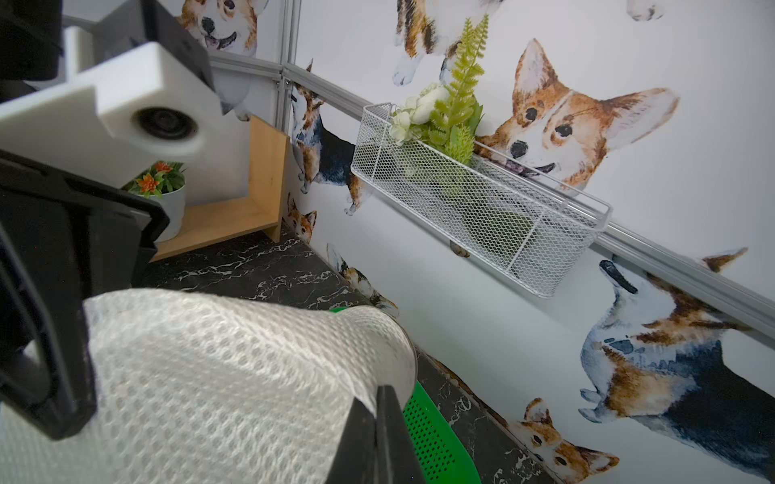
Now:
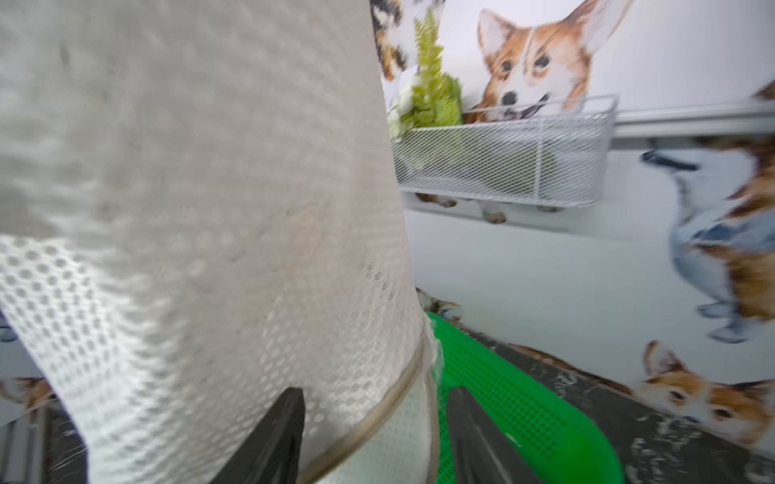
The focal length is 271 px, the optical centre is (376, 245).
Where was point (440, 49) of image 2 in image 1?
[478, 71]
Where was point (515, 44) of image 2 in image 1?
[548, 96]
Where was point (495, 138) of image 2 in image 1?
[496, 197]
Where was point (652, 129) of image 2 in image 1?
[621, 249]
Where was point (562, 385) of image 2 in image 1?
[459, 409]
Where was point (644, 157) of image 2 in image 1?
[603, 264]
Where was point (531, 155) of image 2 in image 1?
[520, 230]
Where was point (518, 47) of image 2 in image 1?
[549, 101]
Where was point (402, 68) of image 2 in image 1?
[428, 49]
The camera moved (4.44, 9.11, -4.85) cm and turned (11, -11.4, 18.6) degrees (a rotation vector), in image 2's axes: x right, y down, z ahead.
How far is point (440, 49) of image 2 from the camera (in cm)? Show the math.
Same point in image 1: (478, 71)
Lens distortion: small, but non-square pixels can throw off triangulation
Depth ≈ 40.4 cm
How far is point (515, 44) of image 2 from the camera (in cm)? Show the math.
Same point in image 1: (548, 96)
Lens distortion: small, but non-square pixels can throw off triangulation
Depth ≈ 44.8 cm
